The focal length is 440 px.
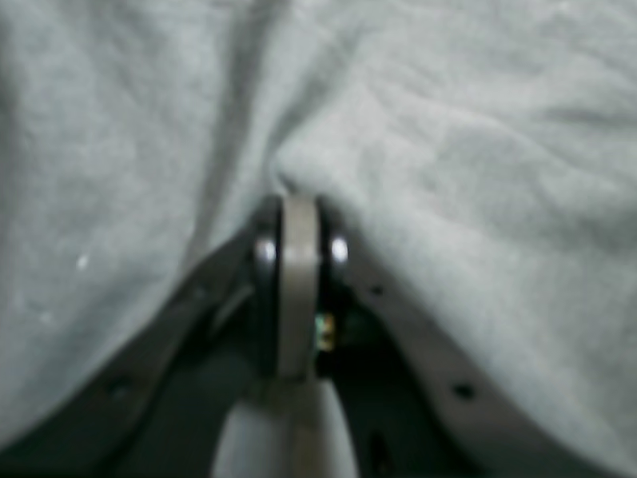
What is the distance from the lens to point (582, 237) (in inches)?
5.59

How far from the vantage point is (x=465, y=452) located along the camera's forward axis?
54 mm

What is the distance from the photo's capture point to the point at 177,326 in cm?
7.4

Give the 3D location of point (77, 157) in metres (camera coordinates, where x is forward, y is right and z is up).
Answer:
(0.126, -0.072, 0.024)

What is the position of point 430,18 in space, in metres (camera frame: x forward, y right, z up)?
(0.152, 0.038, 0.075)

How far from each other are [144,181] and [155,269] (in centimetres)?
2.7

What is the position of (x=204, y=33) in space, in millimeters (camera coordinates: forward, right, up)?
(137, -36, 65)

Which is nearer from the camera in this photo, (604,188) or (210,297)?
(210,297)

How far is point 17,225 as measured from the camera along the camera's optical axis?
0.119 metres

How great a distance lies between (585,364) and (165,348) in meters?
0.128

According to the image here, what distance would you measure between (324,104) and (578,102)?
8.3 cm

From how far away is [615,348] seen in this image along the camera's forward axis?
139 mm

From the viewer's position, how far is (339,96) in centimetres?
14.3

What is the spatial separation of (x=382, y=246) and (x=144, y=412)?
0.284ft

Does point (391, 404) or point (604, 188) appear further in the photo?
point (604, 188)

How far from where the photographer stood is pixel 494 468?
0.170 feet

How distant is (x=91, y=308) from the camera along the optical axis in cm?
12.1

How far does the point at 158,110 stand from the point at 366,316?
0.094m

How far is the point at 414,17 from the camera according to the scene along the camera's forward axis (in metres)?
0.151
